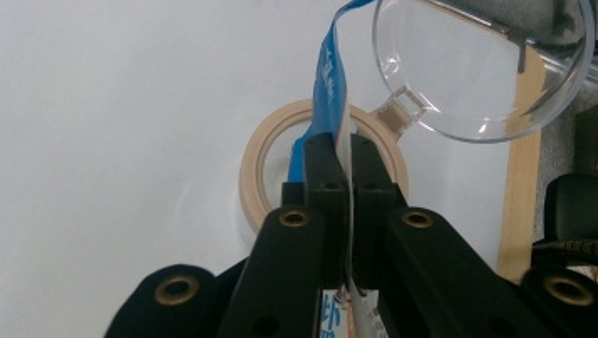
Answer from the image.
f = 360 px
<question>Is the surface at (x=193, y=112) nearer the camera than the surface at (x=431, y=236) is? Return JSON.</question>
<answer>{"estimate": false}</answer>
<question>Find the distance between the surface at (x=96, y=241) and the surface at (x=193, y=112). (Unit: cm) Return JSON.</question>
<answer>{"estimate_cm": 10.5}</answer>
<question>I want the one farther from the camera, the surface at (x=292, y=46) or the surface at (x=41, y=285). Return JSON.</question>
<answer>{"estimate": "surface at (x=292, y=46)"}</answer>
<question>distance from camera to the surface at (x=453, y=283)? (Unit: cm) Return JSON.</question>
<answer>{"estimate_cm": 5.8}</answer>
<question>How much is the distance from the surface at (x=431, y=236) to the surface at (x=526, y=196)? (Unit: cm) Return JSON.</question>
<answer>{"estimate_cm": 28.2}</answer>
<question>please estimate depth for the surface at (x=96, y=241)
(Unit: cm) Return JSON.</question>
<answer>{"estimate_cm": 22.8}</answer>
